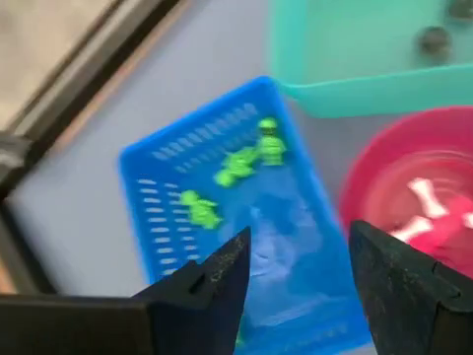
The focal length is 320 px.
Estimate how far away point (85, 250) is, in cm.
26.8
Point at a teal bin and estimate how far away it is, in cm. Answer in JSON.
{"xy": [351, 68], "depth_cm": 23.3}
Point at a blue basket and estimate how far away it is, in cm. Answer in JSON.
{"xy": [303, 314], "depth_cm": 20.9}
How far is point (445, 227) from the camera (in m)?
0.192
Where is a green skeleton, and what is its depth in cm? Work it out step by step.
Pixel: (204, 217)
Endpoints: (180, 199), (219, 221)
Apparent size = √((219 − 180)² + (221 − 199)²) = 45 px
Real size ≈ 3.4 cm
Depth = focal length × real size / apparent size = 320 × 3.4 / 45 = 24.2 cm
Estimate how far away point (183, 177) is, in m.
0.244
